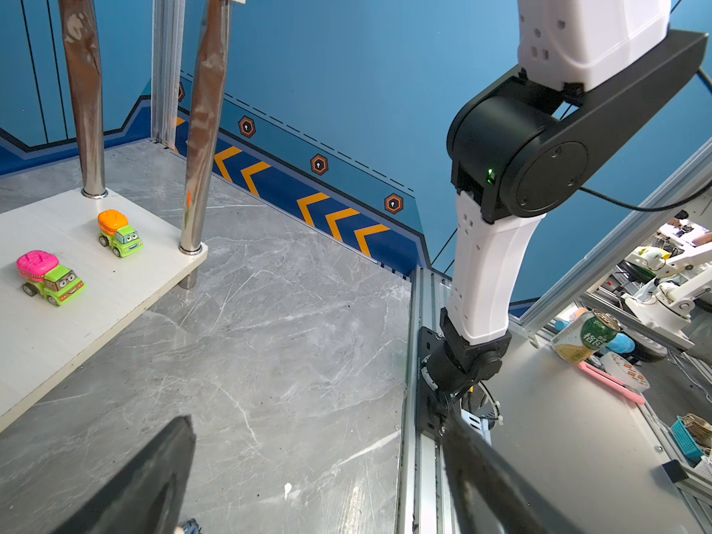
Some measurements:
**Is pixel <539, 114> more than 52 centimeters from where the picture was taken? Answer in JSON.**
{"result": false}

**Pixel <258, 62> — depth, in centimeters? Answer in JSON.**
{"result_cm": 62.0}

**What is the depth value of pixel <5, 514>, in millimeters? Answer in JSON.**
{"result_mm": 202}

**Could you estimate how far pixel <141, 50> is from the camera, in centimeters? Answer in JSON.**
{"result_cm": 58.2}

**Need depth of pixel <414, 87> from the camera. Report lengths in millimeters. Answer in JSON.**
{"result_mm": 600}

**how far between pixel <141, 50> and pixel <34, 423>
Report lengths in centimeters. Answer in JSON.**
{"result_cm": 68.6}

